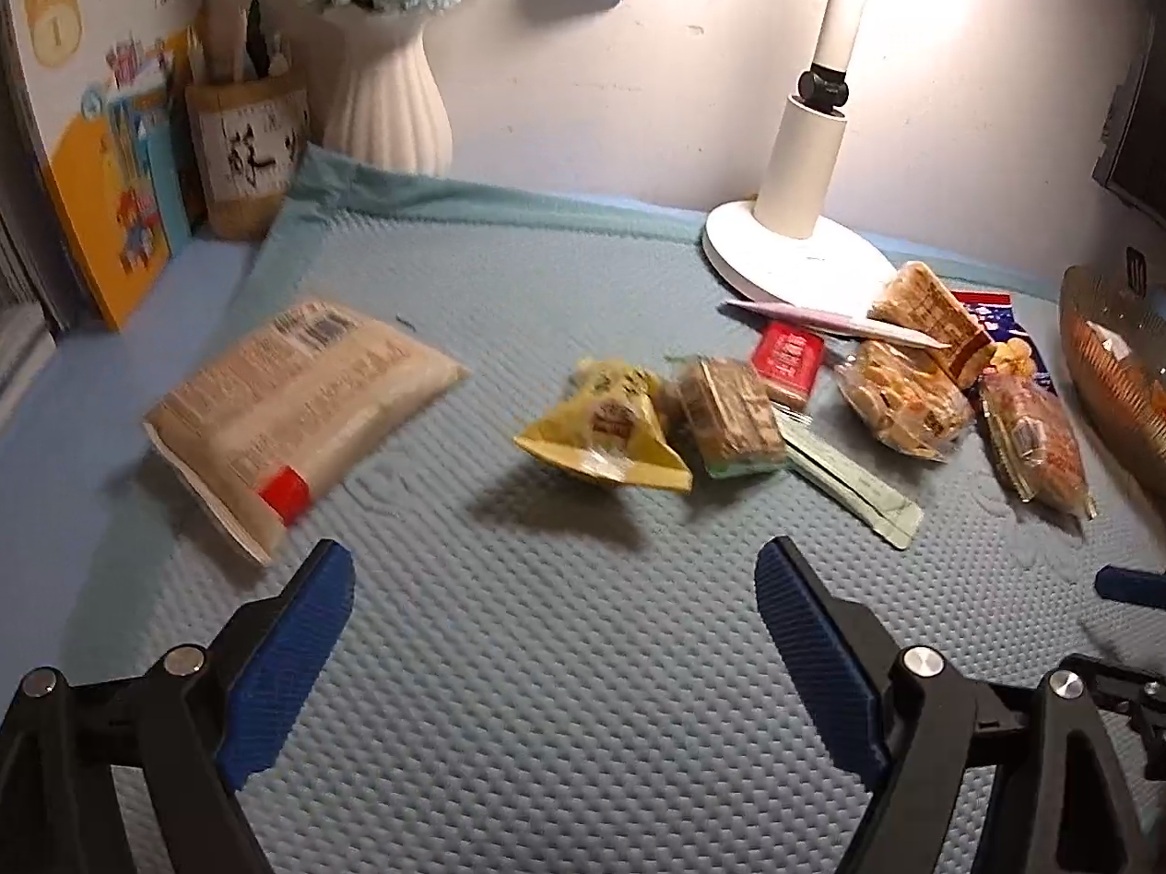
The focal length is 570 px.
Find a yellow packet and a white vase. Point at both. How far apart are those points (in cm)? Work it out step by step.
Yellow packet: at (604, 434), depth ≈ 20.9 cm
White vase: at (389, 118), depth ≈ 32.2 cm
Difference across the image ≈ 22.6 cm
Depth difference = 32.2 − 20.9 = 11.3 cm
Total distance = √(difference across the image² + depth difference²) = √(22.6² + 11.3²) = 25.3 cm
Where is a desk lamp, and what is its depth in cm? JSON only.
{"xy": [772, 247], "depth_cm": 36.6}
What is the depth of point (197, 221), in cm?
38.3
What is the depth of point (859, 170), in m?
0.423
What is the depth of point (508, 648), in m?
0.181
